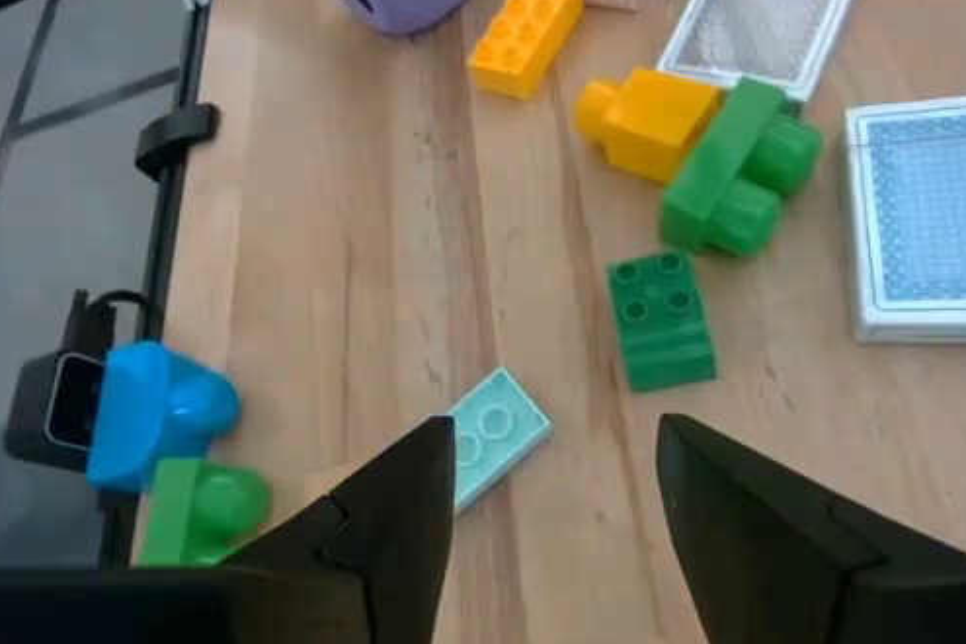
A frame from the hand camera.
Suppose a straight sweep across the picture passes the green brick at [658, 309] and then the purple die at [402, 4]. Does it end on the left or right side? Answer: left
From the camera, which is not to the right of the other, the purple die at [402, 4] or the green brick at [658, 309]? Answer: the purple die
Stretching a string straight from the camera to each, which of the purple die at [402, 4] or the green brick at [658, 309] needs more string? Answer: the purple die
